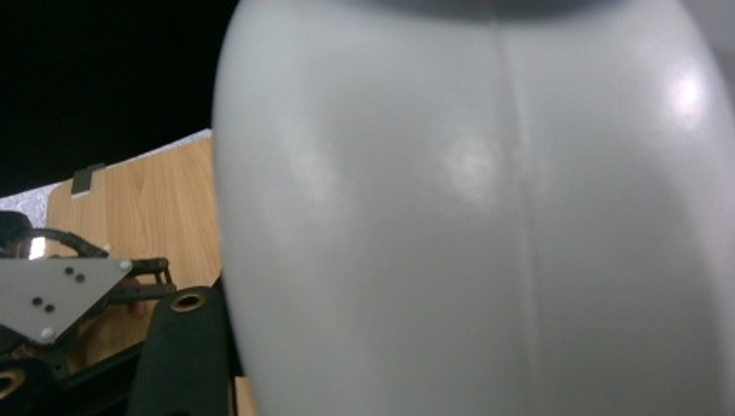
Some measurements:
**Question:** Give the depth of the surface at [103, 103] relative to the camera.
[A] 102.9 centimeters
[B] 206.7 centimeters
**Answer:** A

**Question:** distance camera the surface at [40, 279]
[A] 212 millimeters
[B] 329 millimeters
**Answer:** A

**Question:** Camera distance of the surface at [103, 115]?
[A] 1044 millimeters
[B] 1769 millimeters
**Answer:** A

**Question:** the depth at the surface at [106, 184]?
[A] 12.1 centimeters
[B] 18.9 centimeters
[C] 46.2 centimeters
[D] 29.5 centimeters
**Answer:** C

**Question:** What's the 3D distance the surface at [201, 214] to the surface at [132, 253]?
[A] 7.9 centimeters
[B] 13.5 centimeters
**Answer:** A

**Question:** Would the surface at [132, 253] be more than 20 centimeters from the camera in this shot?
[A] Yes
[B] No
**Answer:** A

